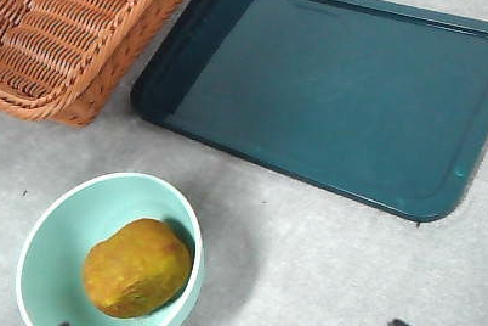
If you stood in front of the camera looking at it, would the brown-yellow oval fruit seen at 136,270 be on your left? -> no
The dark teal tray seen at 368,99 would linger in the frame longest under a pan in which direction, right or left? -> right
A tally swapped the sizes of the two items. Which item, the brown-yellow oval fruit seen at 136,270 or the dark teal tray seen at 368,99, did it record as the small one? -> the dark teal tray
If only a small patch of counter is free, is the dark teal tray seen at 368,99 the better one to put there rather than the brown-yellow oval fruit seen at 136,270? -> no
